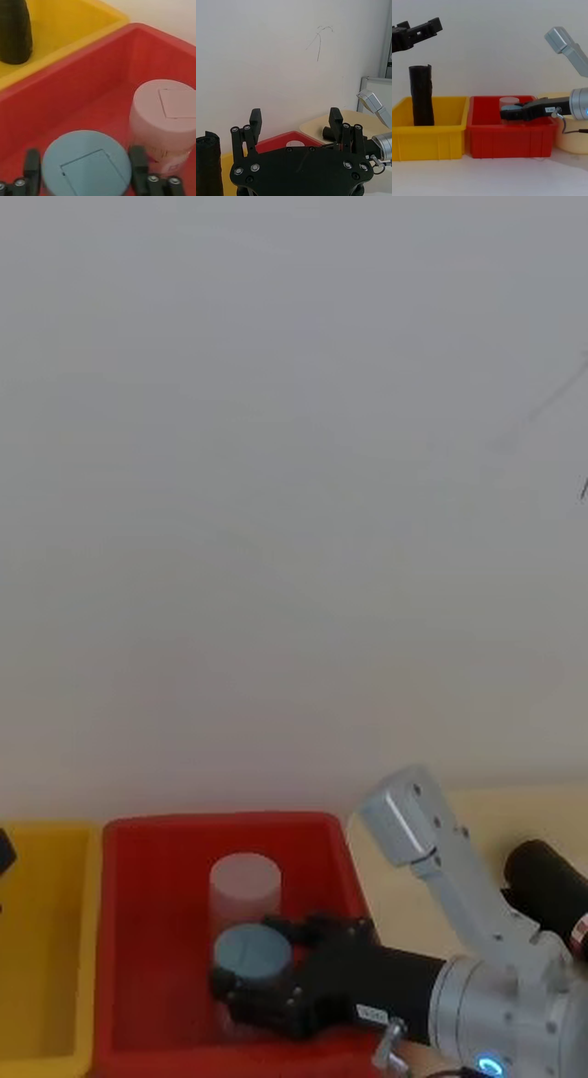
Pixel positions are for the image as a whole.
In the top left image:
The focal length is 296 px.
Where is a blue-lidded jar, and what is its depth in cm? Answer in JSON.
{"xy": [85, 170], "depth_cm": 16.1}
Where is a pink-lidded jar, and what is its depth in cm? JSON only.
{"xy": [167, 110], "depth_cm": 19.2}
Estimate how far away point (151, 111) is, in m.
0.192
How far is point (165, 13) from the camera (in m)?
0.340
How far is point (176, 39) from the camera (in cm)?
28.5
